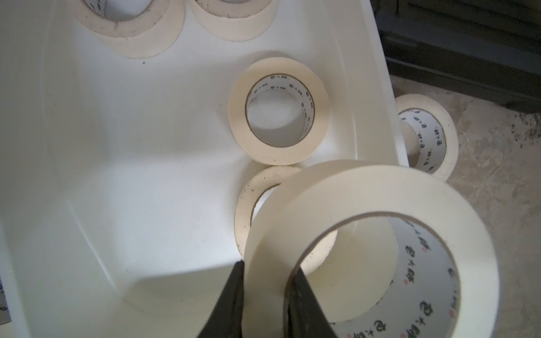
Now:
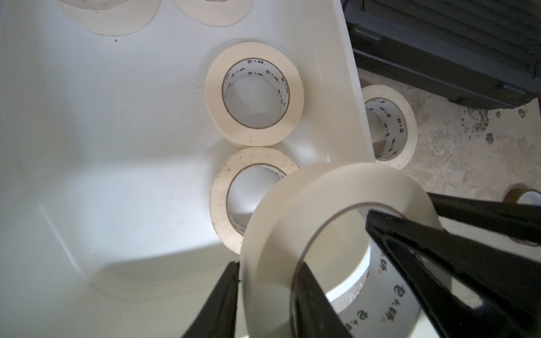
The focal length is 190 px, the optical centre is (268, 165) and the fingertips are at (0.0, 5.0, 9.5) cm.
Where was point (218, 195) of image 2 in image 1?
[242, 216]
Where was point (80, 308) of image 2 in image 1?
[115, 324]
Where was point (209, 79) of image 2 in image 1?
[232, 96]
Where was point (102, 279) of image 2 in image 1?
[134, 295]
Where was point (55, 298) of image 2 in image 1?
[94, 315]
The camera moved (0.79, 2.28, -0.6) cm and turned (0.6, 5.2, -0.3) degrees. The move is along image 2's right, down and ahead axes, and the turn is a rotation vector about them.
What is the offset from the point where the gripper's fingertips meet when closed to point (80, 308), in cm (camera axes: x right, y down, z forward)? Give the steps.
Same point in image 1: (115, 324)
Lens distortion: small
Without the rotation = (115, 324) rotated by (-0.6, -5.2, 0.3) degrees = (82, 340)
Disparity in y = 340 - 308 = 32 px
Pixels from centre = 340 - 165 = 175 px
Depth = (focal length * move down - pixels from centre * move ahead) / disparity = (190 * 2.28 - 175 * (-0.6)) / 32 = (433.2 - (-105)) / 32 = 538.2 / 32 = 16.8 cm
Right of the camera: about -16.7 cm
Down from the camera: about 11.9 cm
From the fingertips = (right, down, depth) - fingertips = (-16.7, 11.9, 16.8) - (0.0, 5.0, 9.5) = (-16.7, 6.9, 7.3) cm
Would closing now pinch that exact spot? no
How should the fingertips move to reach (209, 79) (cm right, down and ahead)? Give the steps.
Same point in image 1: (232, 96)
Lens distortion: small
Without the rotation = (232, 96) rotated by (-0.6, -5.2, 0.3) degrees = (214, 97)
Disparity in y = 97 - 79 = 18 px
Pixels from centre = 97 - 165 = -68 px
Depth = (focal length * move down - pixels from centre * move ahead) / disparity = (190 * 2.28 - (-68) * (-0.6)) / 18 = (433.2 - 40.8) / 18 = 392.4 / 18 = 21.8 cm
Right of the camera: about -6.7 cm
Down from the camera: about -9.3 cm
From the fingertips = (right, down, depth) - fingertips = (-6.7, -9.3, 21.8) - (0.0, 5.0, 9.5) = (-6.7, -14.3, 12.3) cm
Would closing now pinch that exact spot? no
